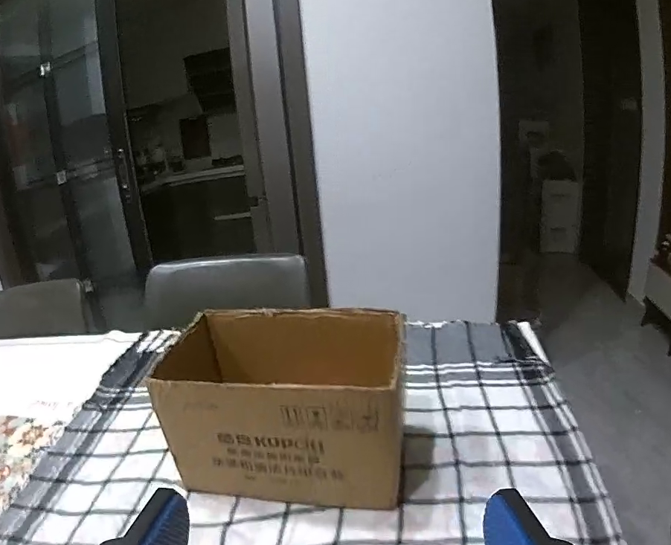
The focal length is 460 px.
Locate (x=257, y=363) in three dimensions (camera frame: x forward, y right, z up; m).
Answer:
(0.535, -0.094, -0.107)

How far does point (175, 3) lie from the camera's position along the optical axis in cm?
321.7

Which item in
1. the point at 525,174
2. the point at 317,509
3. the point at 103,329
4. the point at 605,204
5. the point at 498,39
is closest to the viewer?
the point at 317,509

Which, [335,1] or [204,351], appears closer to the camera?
[204,351]

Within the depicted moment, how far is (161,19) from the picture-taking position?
3276mm

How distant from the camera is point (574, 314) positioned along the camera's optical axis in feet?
7.703

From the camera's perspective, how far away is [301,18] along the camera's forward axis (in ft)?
4.324

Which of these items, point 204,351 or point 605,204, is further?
point 605,204

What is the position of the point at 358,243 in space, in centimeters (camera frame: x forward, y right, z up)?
(156.3, 7.9, 10.0)

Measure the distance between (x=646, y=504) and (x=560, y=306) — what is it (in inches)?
60.51

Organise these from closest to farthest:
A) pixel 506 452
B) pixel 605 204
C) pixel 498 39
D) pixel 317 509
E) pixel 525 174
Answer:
1. pixel 317 509
2. pixel 506 452
3. pixel 498 39
4. pixel 605 204
5. pixel 525 174

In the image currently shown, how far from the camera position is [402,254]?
1.557 m

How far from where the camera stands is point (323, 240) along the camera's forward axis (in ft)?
5.175

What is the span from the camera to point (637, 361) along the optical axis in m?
1.842

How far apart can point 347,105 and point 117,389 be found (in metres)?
1.103

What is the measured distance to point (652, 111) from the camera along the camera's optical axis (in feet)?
6.536

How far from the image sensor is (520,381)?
23.34 inches

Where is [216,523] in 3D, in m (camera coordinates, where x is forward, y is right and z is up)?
(0.401, -0.123, -0.248)

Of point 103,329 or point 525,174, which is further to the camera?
point 525,174

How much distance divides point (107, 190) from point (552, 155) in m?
3.113

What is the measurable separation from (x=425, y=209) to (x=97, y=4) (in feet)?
4.972

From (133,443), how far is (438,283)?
1.230 metres

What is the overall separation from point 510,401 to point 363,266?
41.88 inches
